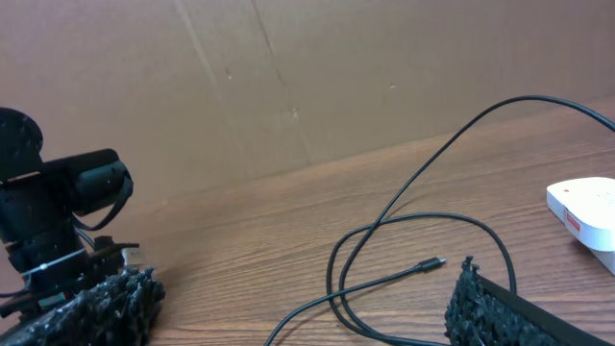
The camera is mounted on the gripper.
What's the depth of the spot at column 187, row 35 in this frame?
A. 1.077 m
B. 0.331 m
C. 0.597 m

C. 0.597 m

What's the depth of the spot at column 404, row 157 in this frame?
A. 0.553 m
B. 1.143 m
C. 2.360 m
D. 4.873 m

A. 0.553 m

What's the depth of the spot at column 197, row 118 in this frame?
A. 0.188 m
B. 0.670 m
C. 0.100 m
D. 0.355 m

B. 0.670 m

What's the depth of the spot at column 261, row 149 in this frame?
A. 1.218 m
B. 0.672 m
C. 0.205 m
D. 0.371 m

B. 0.672 m

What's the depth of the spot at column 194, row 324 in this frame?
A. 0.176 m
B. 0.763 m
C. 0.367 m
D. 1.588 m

C. 0.367 m

